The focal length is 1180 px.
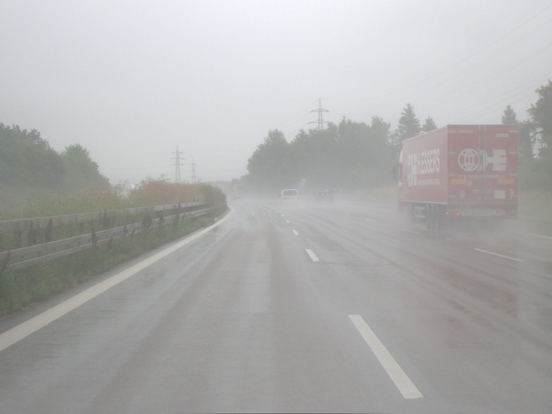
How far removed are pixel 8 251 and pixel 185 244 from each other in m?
19.4

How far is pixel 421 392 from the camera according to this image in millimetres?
9139

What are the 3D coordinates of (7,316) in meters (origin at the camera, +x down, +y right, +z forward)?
(1.33, -3.25, 14.36)

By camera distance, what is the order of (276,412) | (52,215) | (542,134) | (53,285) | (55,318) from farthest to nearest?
(542,134) → (52,215) → (53,285) → (55,318) → (276,412)

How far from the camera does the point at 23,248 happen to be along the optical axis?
18.3 m

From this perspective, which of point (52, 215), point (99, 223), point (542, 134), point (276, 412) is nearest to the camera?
point (276, 412)

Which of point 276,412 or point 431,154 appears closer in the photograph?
point 276,412

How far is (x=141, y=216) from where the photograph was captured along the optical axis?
3290 centimetres

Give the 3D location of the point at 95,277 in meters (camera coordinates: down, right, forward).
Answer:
(1.24, -3.21, 21.05)

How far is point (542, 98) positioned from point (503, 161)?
260 centimetres

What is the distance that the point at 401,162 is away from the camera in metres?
42.6

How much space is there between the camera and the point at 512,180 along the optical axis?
42475mm

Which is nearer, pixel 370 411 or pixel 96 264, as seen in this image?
pixel 370 411

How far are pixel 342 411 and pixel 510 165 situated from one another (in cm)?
3494

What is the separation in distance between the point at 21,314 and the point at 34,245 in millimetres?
4335

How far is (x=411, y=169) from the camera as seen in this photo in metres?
42.7

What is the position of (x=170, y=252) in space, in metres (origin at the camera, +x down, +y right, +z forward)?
(1.19, -2.79, 31.25)

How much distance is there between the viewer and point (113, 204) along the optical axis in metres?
30.6

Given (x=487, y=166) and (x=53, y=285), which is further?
(x=487, y=166)

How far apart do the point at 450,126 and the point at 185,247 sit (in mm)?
13296

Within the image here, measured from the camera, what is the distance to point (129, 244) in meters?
27.3

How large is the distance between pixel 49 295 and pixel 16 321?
2202 mm

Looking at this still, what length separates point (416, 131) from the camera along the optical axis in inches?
1677
